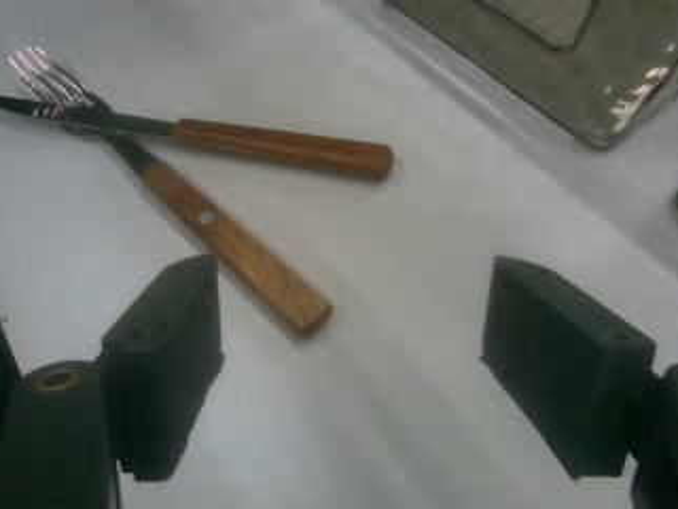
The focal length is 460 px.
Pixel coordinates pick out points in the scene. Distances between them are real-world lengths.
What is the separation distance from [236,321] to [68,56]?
18.3 centimetres

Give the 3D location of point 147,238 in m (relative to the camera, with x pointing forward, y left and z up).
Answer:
(0.186, 0.080, 0.007)

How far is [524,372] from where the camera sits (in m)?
0.085

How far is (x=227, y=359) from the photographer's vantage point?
0.164 meters

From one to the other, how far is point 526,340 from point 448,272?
98mm

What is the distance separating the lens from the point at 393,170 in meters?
0.204

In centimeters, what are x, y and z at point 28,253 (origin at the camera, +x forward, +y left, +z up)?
(18.2, 12.9, 0.0)

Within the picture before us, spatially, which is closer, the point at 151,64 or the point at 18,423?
the point at 18,423

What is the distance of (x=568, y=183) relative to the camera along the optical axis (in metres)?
0.202

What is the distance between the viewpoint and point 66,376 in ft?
0.216

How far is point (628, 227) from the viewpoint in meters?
0.192

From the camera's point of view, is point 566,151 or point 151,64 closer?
point 566,151

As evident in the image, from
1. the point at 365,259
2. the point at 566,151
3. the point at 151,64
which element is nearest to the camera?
the point at 365,259

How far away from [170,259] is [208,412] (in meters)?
0.063

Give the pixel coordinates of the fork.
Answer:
(183,206)

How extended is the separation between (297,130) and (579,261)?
0.132 metres

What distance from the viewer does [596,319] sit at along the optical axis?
0.239 feet

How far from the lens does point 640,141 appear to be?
213 millimetres
